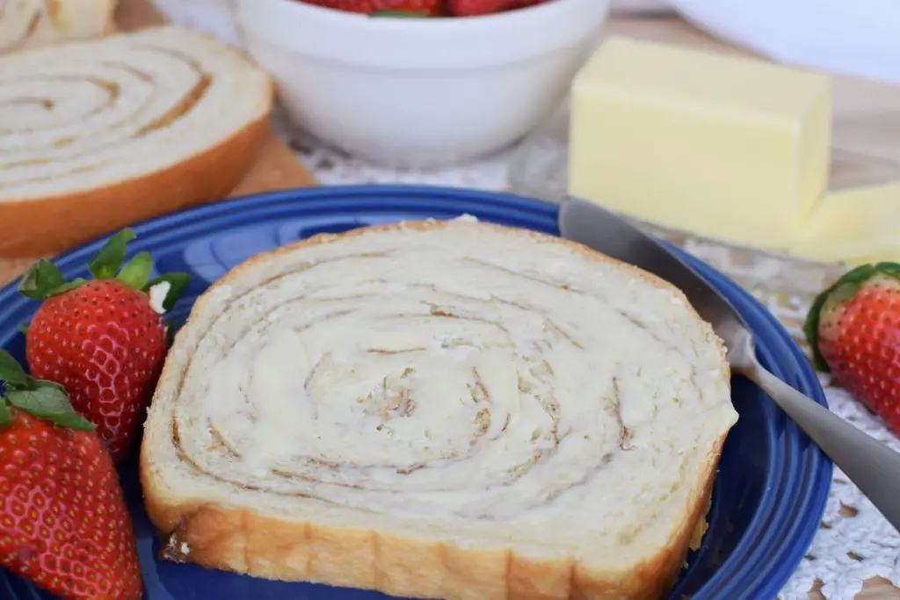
Q1. Which is the closer of the two, the stick of butter at column 701, row 140 or the strawberry at column 102, row 337?
A1. The strawberry.

Q2. How much is the width of the strawberry at column 102, row 337?
A2. Approximately 30mm.

Q3. What would a ruler say the strawberry at column 102, row 337 is, lengthwise?
A3. Approximately 45mm.

